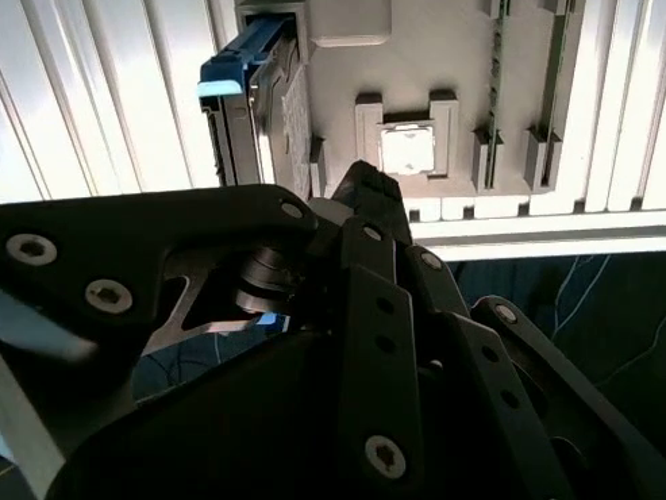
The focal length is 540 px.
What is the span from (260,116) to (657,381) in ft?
5.830

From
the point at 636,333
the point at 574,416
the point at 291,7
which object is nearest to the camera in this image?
the point at 574,416

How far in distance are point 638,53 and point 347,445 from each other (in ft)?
1.162

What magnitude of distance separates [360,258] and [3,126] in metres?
0.372

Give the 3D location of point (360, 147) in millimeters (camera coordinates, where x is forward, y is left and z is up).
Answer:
(355, -18, 68)

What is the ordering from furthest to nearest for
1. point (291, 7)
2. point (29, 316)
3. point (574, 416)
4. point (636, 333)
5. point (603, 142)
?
point (636, 333) > point (603, 142) > point (291, 7) > point (574, 416) > point (29, 316)

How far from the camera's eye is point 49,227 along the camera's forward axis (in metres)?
0.079

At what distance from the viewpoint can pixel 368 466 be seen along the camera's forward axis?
66mm

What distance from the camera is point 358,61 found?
333 mm

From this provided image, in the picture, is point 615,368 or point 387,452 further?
point 615,368

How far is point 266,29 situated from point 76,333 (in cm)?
22.7

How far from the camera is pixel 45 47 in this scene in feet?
1.138

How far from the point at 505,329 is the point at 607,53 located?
0.291m

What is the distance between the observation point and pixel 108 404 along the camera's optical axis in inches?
2.97

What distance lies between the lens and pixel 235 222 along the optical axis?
10.1cm

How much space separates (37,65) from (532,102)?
0.329 meters

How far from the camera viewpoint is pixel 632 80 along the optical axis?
13.25 inches

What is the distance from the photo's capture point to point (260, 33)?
256 millimetres

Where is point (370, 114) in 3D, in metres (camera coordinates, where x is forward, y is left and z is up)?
(0.343, -0.024, 0.088)

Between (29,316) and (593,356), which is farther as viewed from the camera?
(593,356)

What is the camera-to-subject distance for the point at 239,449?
2.69 inches

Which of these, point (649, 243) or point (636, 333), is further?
point (636, 333)

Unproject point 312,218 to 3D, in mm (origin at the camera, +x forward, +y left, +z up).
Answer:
(116, 4, 7)
